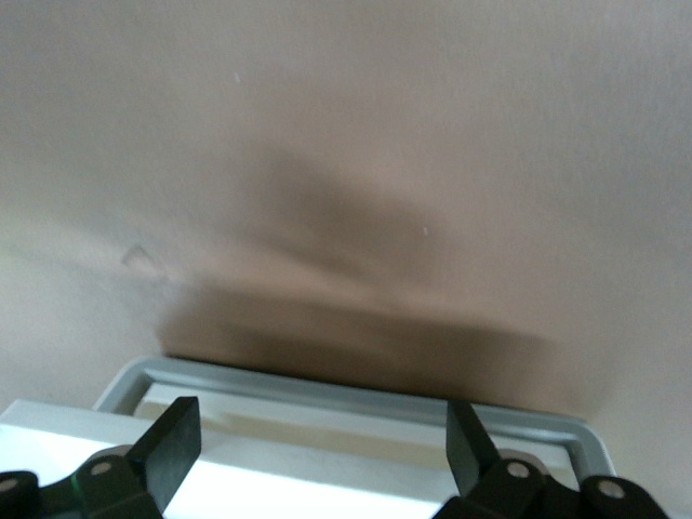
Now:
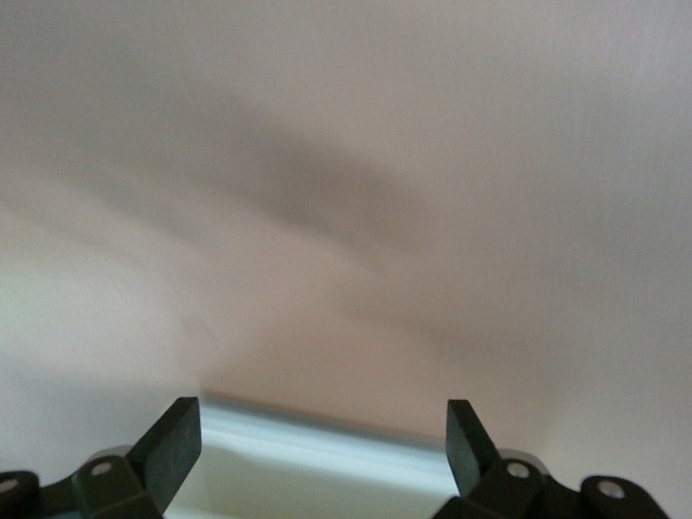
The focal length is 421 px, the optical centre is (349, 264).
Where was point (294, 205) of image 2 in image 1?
[221, 27]
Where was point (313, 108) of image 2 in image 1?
out of view
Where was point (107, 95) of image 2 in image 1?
out of view
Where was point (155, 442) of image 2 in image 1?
on the gripper
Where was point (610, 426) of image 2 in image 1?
out of view
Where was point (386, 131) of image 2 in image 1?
out of view
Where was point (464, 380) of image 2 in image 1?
[494, 300]
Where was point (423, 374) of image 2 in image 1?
[436, 296]
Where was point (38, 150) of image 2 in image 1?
out of view
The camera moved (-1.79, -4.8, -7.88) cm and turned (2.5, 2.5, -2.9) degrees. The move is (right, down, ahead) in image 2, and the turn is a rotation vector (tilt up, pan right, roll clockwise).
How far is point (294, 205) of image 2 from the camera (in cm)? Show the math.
Match in image 1: (221, 27)
Lens distortion: small
Without the rotation = (221, 27) rotated by (-2.5, -2.5, 2.9) degrees = (216, 41)
Parallax in y = 41 - 205 = -164 px
Pixels from centre = 41 - 264 = -223 px
Depth = (focal length * move down - pixels from centre * move ahead) / parallax = (421 * (-4.8) - (-223) * (-7.88)) / (-164) = (-2020.8 - 1757.24) / (-164) = -3778.04 / (-164) = 23.0 cm
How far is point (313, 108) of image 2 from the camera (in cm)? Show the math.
Match in image 1: out of view, so can't triangulate
Depth: about 19.6 cm
